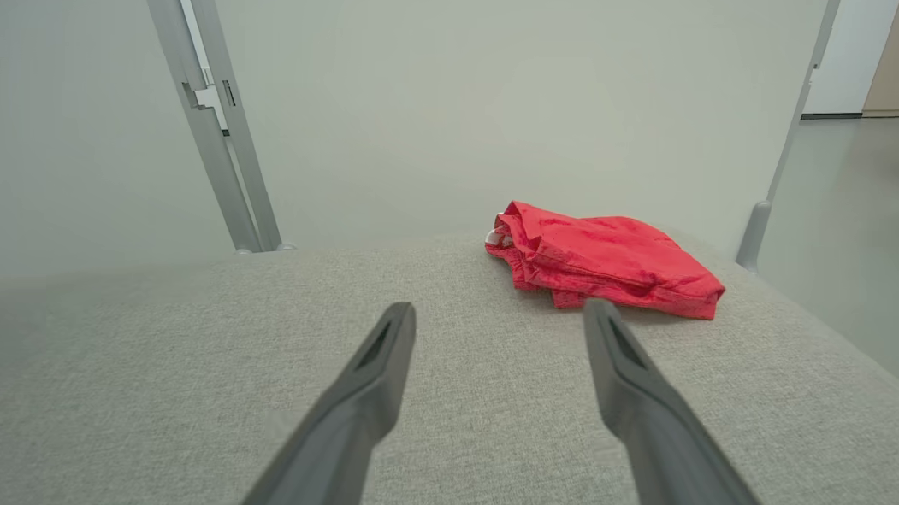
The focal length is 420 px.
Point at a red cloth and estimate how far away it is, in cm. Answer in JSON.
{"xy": [607, 258], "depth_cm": 31.2}
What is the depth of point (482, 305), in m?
0.33
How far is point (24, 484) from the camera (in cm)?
19.6
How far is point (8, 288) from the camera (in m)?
0.37
